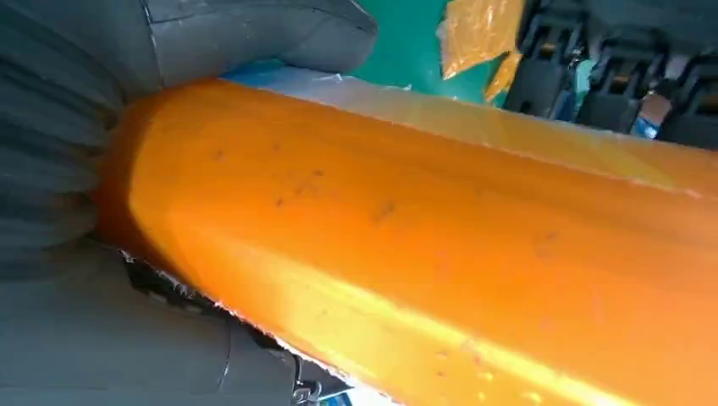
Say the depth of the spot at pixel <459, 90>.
52.3 centimeters
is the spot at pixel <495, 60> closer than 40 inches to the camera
yes
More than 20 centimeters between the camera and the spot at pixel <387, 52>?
yes
